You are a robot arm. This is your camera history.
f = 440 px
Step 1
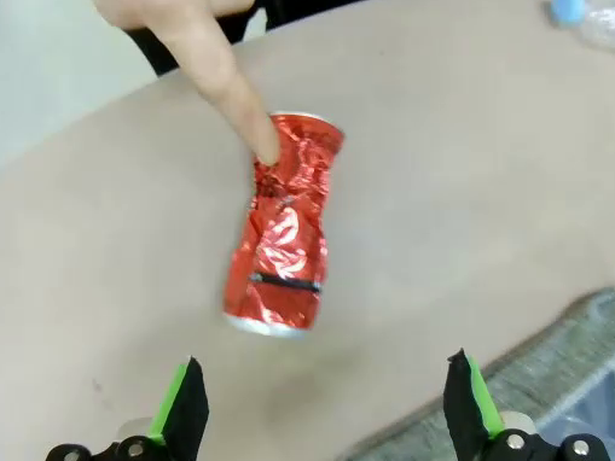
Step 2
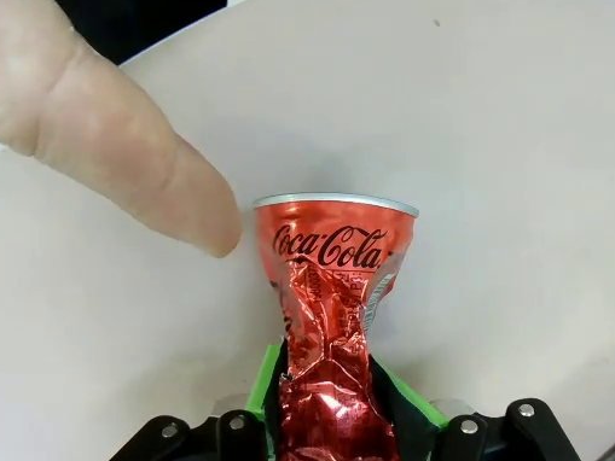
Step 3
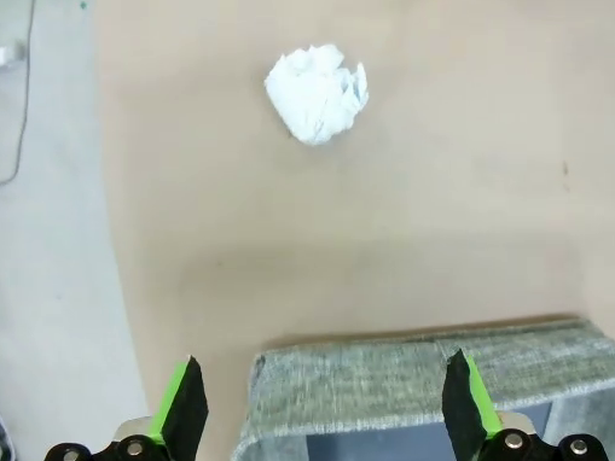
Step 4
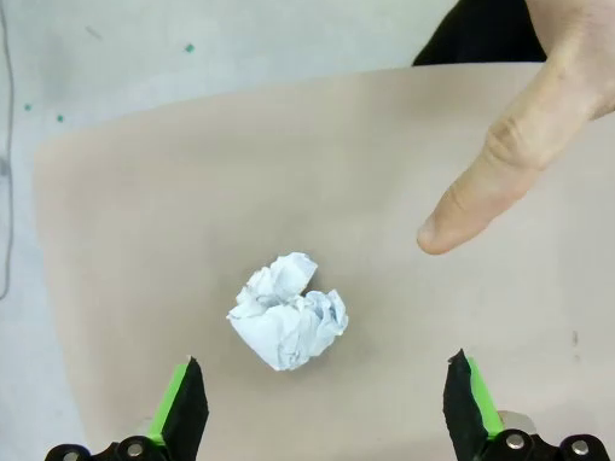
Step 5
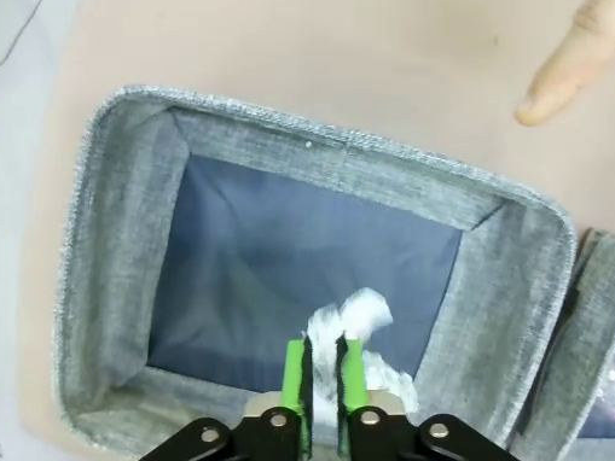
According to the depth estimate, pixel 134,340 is 30.1 centimetres from the camera.
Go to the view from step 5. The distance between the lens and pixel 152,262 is 29.7 centimetres.
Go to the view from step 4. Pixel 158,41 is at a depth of 109.3 centimetres.
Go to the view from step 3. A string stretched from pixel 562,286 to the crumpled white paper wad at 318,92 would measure 22.4 centimetres.
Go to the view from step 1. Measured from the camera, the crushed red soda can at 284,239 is 23.4 centimetres away.
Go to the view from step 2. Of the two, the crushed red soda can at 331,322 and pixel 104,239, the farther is pixel 104,239.
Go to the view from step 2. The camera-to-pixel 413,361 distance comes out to 16.7 centimetres.
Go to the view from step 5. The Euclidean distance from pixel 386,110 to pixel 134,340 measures 24.8 centimetres.
